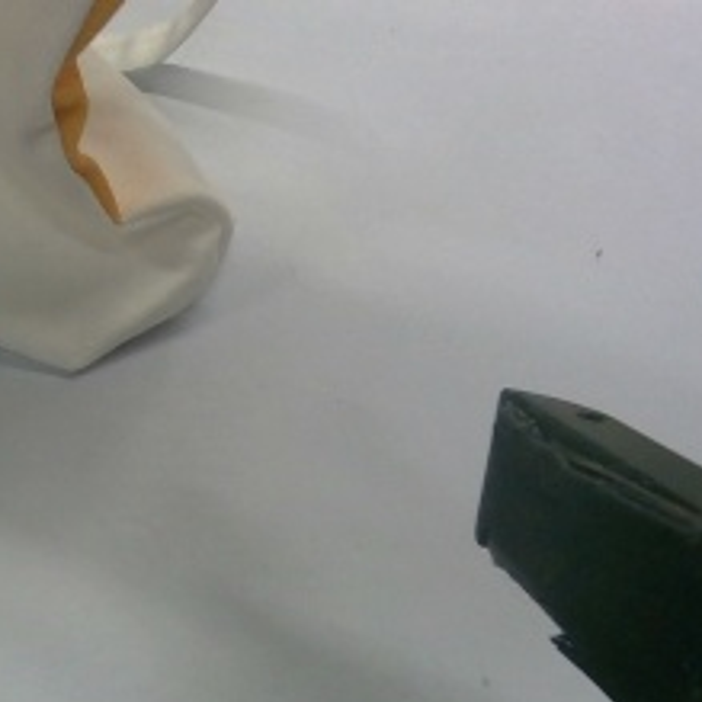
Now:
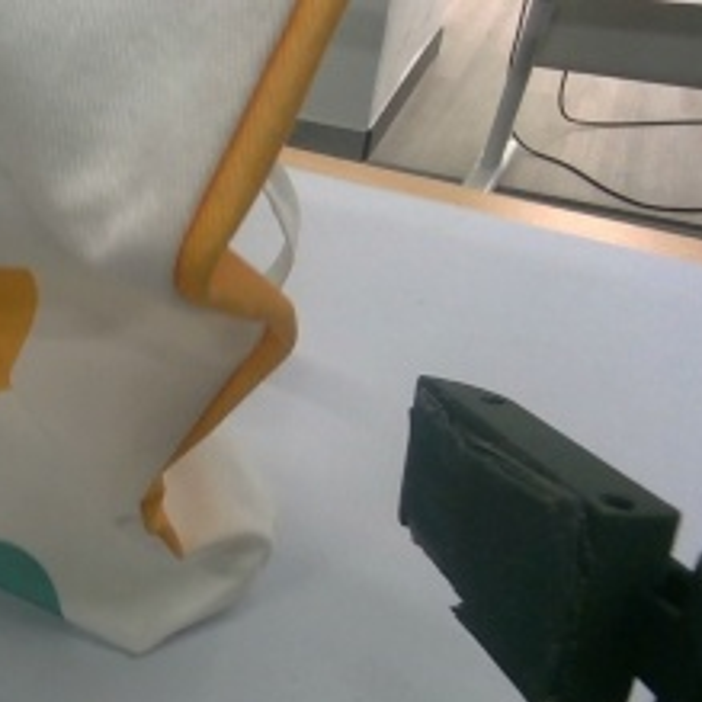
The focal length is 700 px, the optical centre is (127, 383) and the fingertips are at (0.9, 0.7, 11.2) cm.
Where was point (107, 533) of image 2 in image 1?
[11, 166]
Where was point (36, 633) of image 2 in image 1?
out of view
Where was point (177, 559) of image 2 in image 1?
[114, 223]
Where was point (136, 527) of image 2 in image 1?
[51, 151]
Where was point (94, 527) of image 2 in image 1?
out of view
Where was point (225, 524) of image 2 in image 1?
[170, 179]
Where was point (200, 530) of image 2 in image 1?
[139, 186]
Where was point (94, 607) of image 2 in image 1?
[17, 318]
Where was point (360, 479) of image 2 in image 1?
[332, 193]
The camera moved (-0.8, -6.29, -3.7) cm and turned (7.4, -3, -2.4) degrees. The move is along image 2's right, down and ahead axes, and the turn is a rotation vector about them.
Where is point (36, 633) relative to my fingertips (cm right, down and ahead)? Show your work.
Match in image 1: out of view, so can't triangulate
Estimated depth ≈ 22.1 cm
Right of the camera = (x - centre x) · depth / focal length = (36 - 127) · 22.1 / 700 = -2.9 cm
Down from the camera = (y - centre y) · depth / focal length = (633 - 383) · 22.1 / 700 = 7.9 cm
Offset = (right, down, depth) - fingertips = (-2.9, 7.9, 22.1) - (0.9, 0.7, 11.2) = (-3.8, 7.2, 10.9) cm
Between the fingers? no
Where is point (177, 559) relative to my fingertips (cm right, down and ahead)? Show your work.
Match in image 1: (114, 223)
Lens distortion: small
Without the rotation = (114, 223) rotated by (-7.4, 3, 2.4) degrees = (155, 316)
Shift in y = 316 - 559 = -243 px
Pixels from centre = 316 - 383 = -67 px
Depth = (focal length · move down - pixels from centre · move ahead) / shift = (700 · (-6.29) - (-67) · (-3.7)) / (-243) = (-4403 - 247.9) / (-243) = -4650.9 / (-243) = 19.1 cm
Right of the camera = (x - centre x) · depth / focal length = (177 - 127) · 19.1 / 700 = 1.4 cm
Down from the camera = (y - centre y) · depth / focal length = (559 - 383) · 19.1 / 700 = 4.8 cm
Offset = (right, down, depth) - fingertips = (1.4, 4.8, 19.1) - (0.9, 0.7, 11.2) = (0.5, 4.1, 7.9) cm
Between the fingers? no
